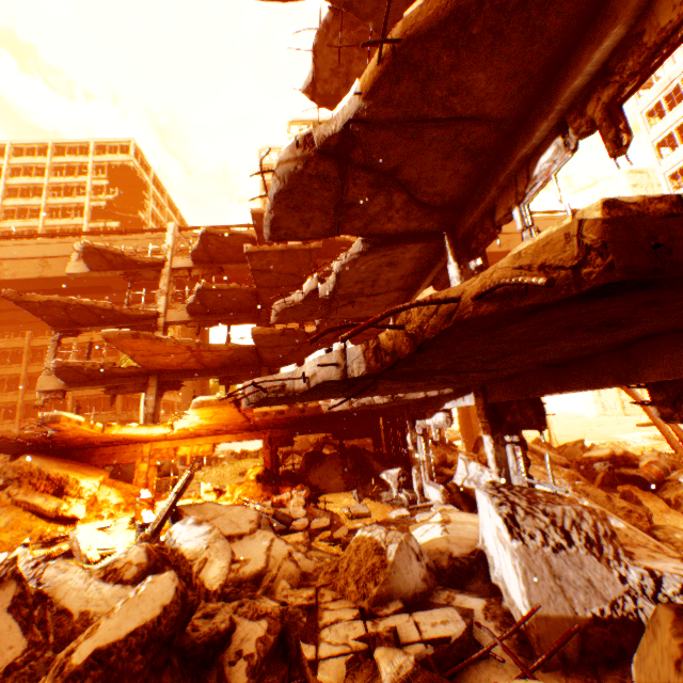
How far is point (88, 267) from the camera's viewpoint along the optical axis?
17328 millimetres

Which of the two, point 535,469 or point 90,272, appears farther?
point 90,272

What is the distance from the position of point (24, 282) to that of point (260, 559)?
30.6 metres

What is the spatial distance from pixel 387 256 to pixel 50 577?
272 inches

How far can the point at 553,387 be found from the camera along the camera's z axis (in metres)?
4.07

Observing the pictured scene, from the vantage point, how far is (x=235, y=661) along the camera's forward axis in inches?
138

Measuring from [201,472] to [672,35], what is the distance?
25.8 metres

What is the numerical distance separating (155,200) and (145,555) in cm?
5811

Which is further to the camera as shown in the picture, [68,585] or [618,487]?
[618,487]

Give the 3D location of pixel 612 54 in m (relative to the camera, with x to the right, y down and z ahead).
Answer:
(2.51, -2.66, 3.17)

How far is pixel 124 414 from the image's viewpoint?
37.8 m

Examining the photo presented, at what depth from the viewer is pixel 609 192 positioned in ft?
226

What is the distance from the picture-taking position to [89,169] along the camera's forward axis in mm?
43594

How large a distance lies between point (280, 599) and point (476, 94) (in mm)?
6718

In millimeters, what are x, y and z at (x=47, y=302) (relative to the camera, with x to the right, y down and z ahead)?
(-12517, -1658, 14539)

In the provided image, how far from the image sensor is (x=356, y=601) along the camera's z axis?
441cm

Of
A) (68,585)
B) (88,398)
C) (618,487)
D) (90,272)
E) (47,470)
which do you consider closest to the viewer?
(68,585)

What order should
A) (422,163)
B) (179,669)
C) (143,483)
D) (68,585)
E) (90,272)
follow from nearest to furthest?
(179,669) < (68,585) < (422,163) < (143,483) < (90,272)

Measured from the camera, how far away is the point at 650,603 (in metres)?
3.26

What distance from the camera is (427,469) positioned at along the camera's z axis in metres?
9.91

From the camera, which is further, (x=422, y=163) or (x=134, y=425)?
(x=134, y=425)

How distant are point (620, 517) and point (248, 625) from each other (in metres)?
7.77

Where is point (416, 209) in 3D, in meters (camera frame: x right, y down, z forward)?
(1.27, -2.22, 5.75)
